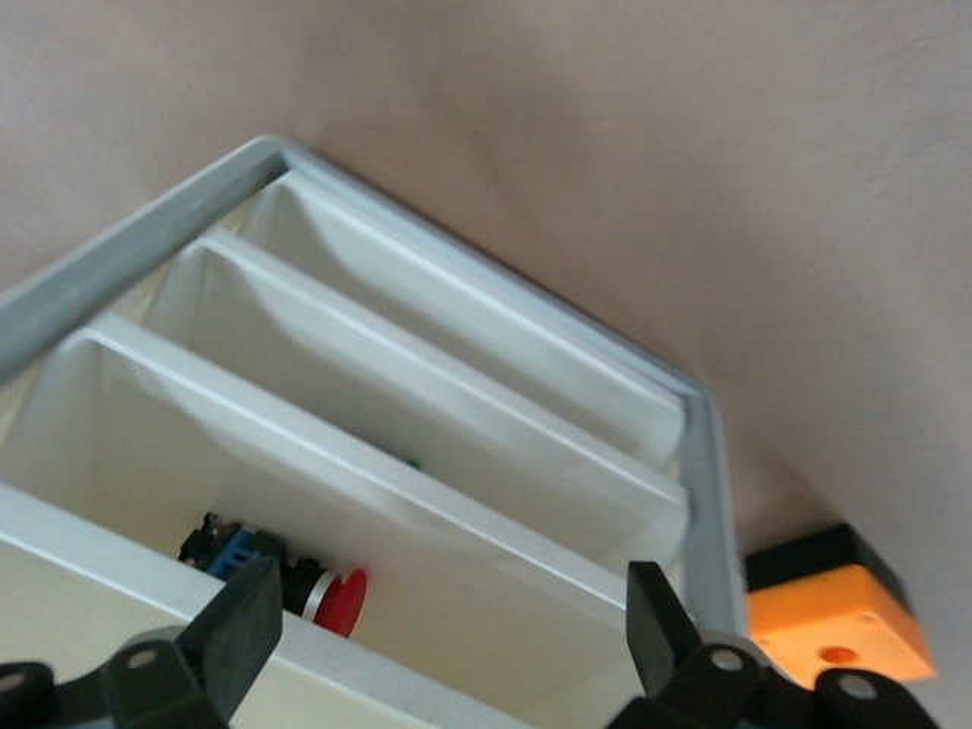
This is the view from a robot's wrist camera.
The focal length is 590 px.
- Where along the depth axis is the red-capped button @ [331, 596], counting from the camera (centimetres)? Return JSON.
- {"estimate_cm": 25.0}
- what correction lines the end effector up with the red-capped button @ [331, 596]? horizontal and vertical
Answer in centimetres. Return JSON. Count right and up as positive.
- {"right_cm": -5.8, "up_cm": -4.1}
